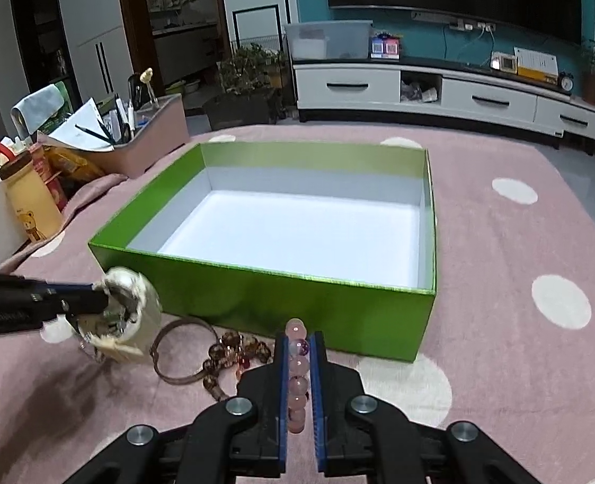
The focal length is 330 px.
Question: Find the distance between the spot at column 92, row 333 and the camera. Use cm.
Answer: 18.9 centimeters

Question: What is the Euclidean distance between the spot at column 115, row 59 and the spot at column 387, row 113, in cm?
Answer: 223.4 centimeters

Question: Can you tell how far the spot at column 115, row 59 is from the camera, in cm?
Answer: 212.2 centimeters

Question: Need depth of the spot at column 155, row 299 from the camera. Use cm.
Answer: 20.1 centimeters

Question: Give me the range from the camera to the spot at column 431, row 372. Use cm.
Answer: 20.1 centimeters

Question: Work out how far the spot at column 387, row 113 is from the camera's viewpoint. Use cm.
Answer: 175.0 centimeters

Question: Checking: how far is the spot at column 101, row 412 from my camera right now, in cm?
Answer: 19.3 centimeters

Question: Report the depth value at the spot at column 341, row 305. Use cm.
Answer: 18.8 centimeters

